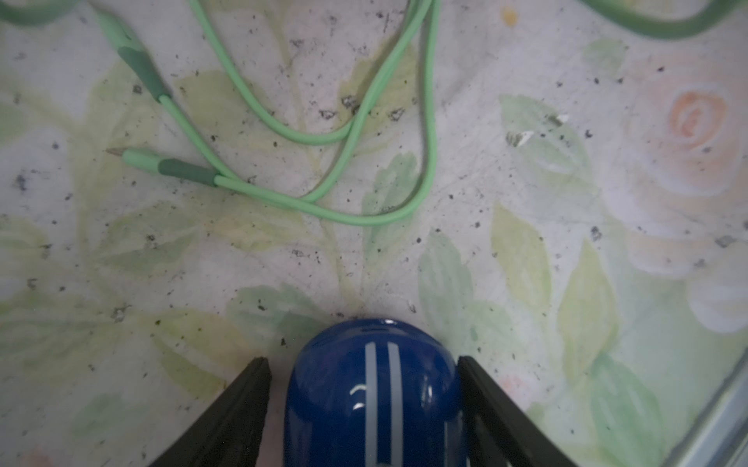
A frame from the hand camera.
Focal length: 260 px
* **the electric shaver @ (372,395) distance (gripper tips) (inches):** 0.8
